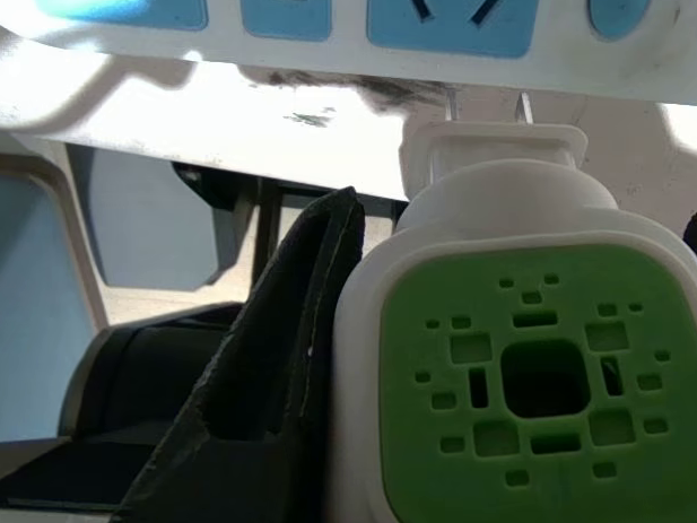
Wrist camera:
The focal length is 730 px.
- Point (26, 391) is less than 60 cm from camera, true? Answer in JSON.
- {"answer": false}
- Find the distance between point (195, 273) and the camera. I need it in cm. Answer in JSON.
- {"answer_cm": 108.0}
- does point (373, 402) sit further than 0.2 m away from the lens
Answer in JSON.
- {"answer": false}
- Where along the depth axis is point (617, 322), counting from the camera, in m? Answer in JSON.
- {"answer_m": 0.083}
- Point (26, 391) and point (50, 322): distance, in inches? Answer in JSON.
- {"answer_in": 4.5}
